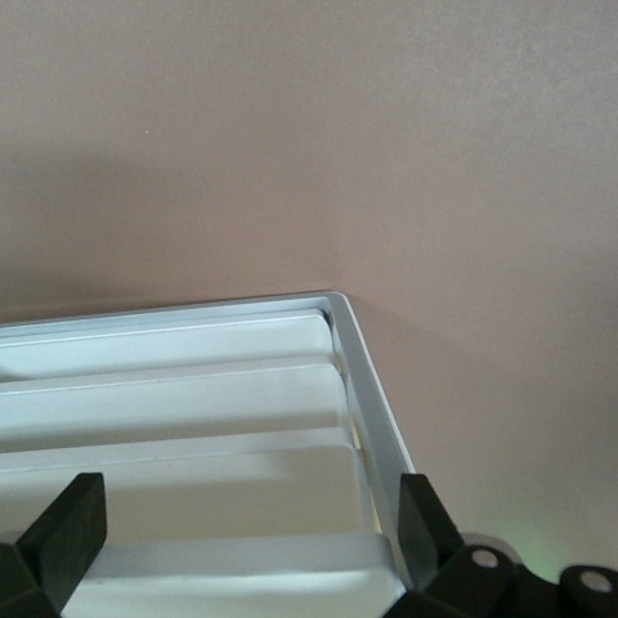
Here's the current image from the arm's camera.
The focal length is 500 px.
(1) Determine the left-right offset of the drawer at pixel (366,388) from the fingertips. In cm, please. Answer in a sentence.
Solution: Measured left/right from the fingertips, the drawer at pixel (366,388) sits 4.6 cm to the right.
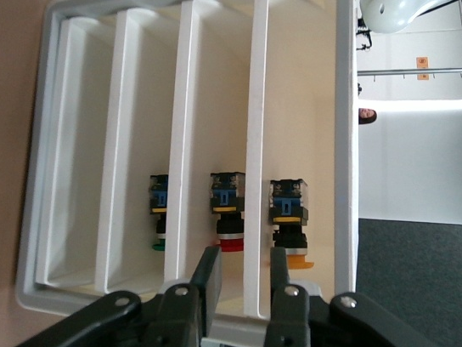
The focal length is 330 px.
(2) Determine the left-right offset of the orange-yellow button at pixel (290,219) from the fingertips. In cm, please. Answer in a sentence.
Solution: Measured left/right from the fingertips, the orange-yellow button at pixel (290,219) sits 3.1 cm to the right.
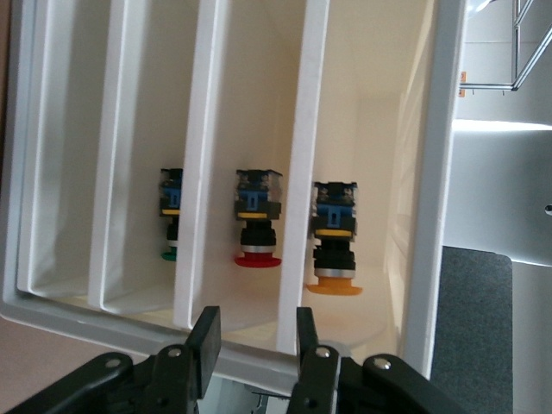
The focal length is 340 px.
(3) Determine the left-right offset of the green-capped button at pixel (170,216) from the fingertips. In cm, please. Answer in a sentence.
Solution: Measured left/right from the fingertips, the green-capped button at pixel (170,216) sits 8.0 cm to the left.
